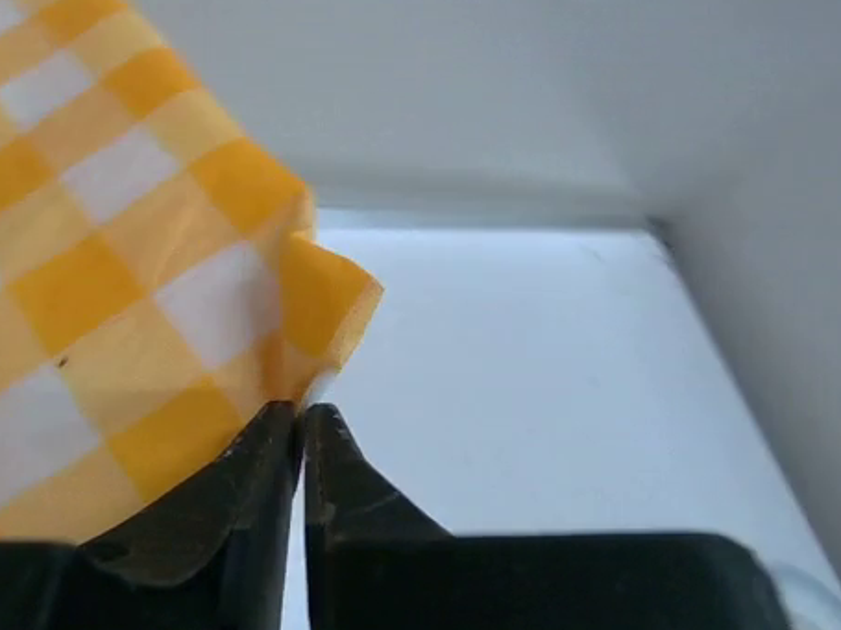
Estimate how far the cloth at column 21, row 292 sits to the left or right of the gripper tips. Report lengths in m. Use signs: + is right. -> -0.073
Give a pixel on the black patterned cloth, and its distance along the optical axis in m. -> no black patterned cloth visible
